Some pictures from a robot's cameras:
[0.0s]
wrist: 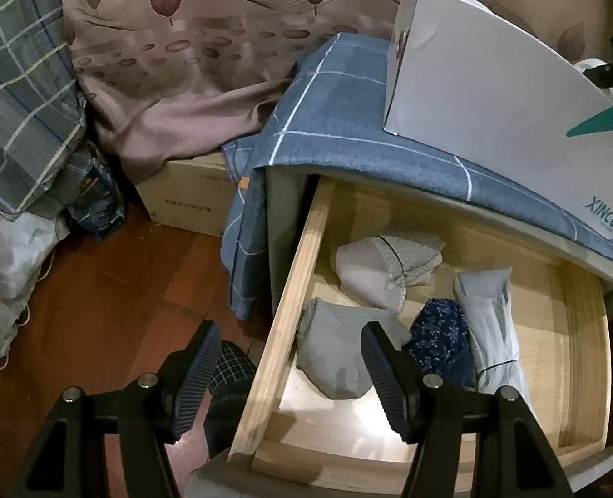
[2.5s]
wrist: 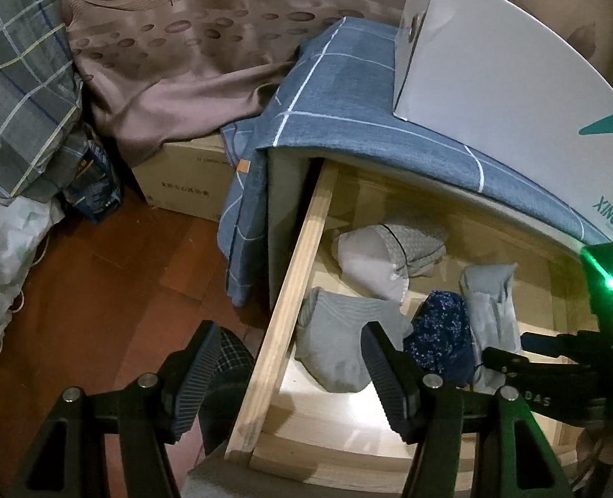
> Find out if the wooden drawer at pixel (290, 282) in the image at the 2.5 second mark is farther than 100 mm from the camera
Yes
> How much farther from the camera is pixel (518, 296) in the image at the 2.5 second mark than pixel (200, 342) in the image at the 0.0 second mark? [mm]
182
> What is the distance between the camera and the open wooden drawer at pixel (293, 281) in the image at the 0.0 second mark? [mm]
188
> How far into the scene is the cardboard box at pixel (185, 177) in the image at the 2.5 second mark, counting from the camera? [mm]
511
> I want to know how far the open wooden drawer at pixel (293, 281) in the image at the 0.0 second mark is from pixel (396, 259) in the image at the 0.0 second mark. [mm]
105
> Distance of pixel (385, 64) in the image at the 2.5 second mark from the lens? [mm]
221
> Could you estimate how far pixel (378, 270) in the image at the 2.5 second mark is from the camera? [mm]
232
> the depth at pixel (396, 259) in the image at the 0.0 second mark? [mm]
242
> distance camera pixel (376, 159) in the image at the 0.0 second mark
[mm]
158
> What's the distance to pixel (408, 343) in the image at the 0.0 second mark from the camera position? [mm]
225
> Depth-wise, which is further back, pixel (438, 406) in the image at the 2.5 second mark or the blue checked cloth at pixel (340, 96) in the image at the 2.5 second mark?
blue checked cloth at pixel (340, 96) in the image at the 2.5 second mark
